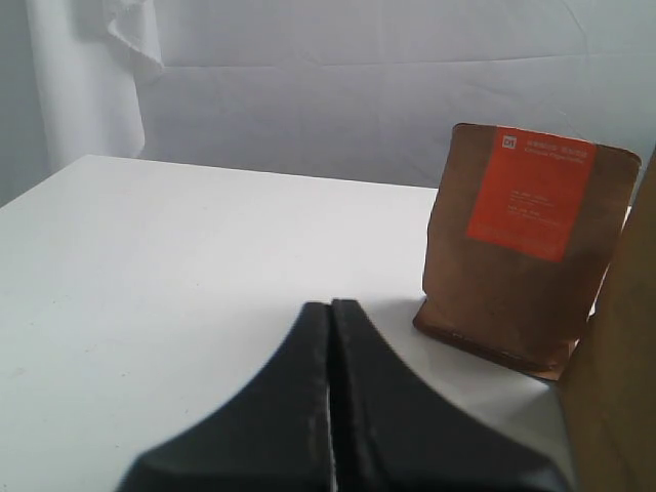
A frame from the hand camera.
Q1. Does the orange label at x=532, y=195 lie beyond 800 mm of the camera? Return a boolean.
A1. false

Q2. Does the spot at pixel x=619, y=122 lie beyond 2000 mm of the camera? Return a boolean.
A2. false

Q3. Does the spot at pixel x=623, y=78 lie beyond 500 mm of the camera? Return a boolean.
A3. true

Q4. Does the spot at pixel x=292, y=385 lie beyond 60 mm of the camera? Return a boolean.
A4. true

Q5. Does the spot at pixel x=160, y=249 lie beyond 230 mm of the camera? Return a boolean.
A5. true

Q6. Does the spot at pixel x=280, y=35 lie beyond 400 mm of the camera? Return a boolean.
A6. true

